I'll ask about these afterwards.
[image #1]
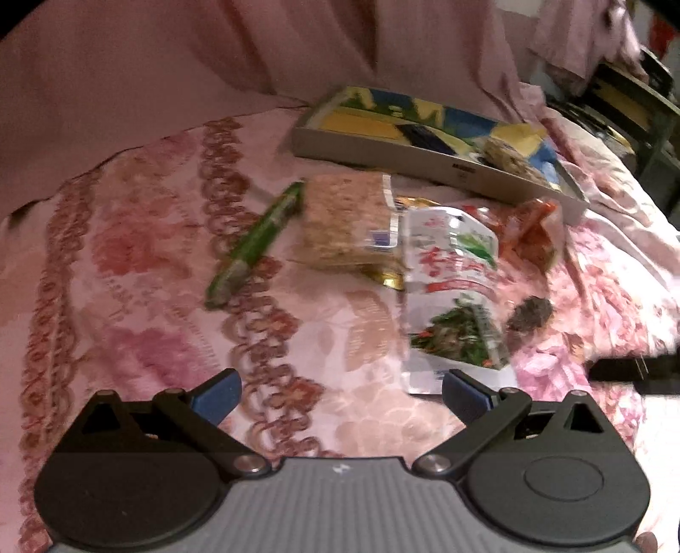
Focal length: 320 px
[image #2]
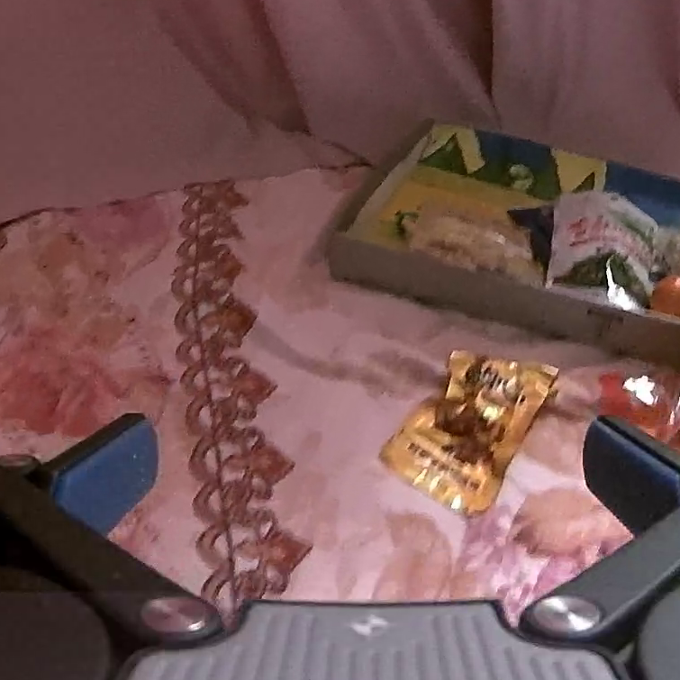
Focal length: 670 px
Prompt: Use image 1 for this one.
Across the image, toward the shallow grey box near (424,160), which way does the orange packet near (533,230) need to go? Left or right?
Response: left

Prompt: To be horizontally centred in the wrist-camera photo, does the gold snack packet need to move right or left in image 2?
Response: left

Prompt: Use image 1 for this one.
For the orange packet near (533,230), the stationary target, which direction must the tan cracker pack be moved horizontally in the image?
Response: right

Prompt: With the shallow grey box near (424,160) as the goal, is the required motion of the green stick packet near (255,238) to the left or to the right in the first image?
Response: right

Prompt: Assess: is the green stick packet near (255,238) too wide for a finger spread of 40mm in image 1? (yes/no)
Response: no

